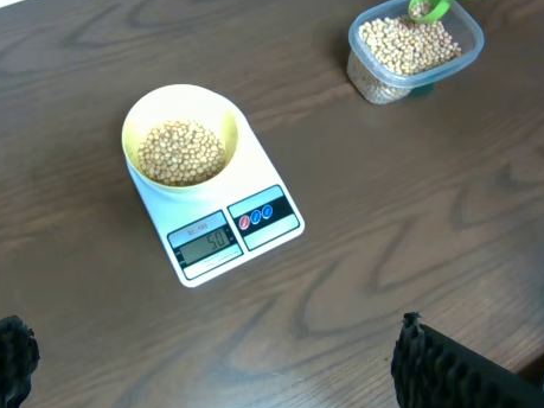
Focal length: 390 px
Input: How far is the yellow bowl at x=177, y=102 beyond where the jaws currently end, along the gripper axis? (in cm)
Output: 35.3
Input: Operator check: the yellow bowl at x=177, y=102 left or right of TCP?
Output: left
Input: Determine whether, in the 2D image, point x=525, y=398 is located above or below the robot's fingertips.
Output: below
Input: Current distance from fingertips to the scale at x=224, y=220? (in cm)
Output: 32.9
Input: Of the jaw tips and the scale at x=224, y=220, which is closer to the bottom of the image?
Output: the jaw tips
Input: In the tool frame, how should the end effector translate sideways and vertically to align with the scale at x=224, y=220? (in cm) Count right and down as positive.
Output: 0.7, 12.5
